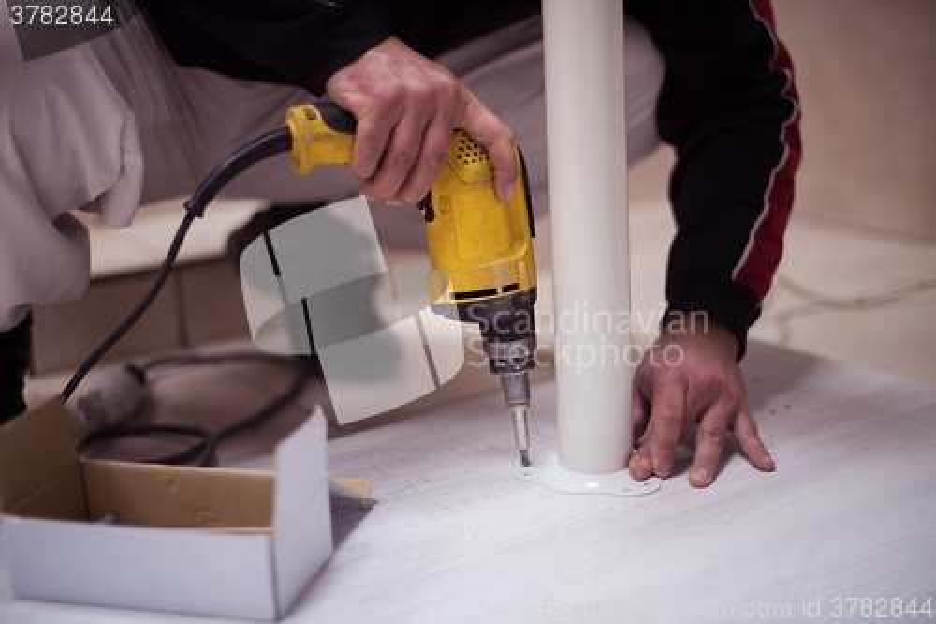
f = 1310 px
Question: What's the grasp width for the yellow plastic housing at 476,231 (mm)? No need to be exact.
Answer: 72

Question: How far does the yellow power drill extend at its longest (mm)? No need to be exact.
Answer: 289

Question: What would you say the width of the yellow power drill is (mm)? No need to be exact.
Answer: 88

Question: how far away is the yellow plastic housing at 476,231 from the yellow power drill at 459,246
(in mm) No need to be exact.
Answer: 16

